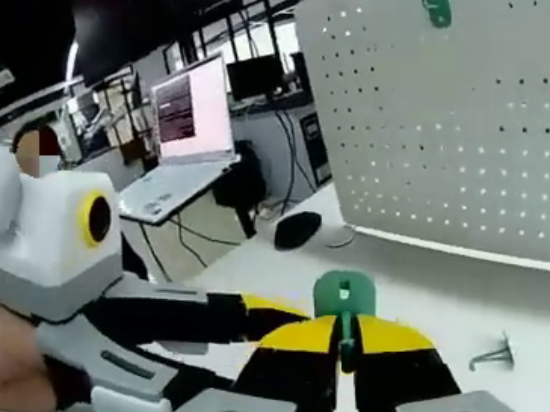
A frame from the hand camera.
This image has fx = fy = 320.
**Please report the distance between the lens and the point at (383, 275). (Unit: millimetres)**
~406 millimetres

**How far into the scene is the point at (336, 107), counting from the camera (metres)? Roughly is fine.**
~0.43 metres

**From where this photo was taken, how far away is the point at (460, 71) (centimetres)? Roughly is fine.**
~27 centimetres

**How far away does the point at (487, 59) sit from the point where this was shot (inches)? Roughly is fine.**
~9 inches

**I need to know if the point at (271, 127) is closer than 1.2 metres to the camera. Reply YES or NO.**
NO

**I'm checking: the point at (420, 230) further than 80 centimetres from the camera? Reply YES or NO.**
NO

